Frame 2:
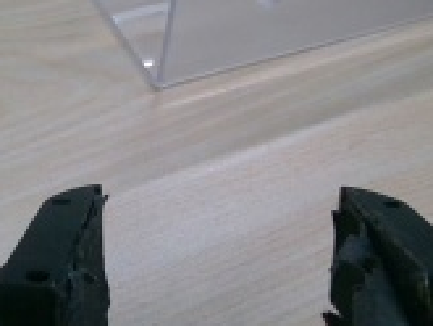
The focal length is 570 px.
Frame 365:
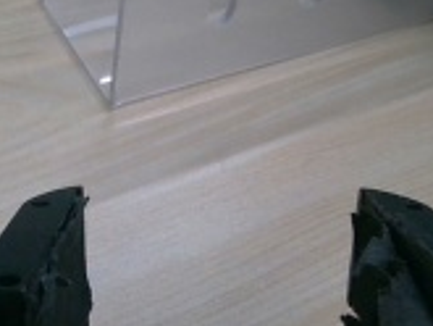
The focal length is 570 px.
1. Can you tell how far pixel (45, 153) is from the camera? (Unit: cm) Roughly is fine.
Estimated at 18cm.
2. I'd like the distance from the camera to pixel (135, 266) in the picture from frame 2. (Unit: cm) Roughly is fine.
It's about 15cm away.
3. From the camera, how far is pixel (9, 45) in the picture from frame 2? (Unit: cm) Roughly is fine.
Its depth is about 20cm.
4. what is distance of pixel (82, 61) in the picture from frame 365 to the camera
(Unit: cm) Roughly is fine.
Roughly 20cm.
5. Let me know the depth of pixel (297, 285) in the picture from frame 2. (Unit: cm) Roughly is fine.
16cm from the camera.
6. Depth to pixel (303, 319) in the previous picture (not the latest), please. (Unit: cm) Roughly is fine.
Approximately 16cm.
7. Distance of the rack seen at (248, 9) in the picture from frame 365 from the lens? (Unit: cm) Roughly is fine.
Looks like 19cm.
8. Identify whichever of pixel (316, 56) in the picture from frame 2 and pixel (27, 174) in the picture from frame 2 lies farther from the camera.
Pixel (316, 56) in the picture from frame 2.
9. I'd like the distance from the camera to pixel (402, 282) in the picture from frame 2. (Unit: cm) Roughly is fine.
The camera is 8cm from pixel (402, 282) in the picture from frame 2.
